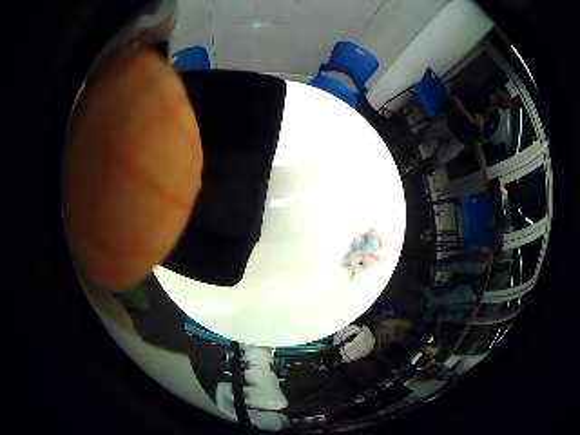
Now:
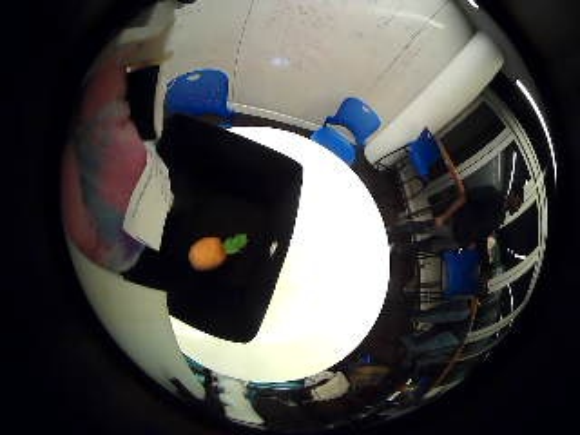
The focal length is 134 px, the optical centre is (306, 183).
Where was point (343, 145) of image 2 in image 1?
[342, 89]
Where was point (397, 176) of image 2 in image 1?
[405, 121]
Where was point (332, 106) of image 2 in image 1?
[324, 53]
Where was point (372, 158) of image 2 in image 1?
[375, 103]
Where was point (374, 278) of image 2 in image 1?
[391, 217]
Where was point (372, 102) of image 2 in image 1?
[366, 44]
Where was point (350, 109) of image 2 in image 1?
[343, 52]
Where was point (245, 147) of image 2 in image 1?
[227, 81]
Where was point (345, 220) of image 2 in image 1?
[353, 157]
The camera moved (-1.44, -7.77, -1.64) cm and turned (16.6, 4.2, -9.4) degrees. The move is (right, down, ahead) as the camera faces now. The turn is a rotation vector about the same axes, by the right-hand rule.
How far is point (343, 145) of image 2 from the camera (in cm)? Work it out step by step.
Same point in image 1: (342, 89)
Lens distortion: too large to triangulate
Depth: about 132.6 cm
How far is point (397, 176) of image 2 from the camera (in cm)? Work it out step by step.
Same point in image 1: (405, 121)
Lens distortion: too large to triangulate
Depth: about 249.2 cm
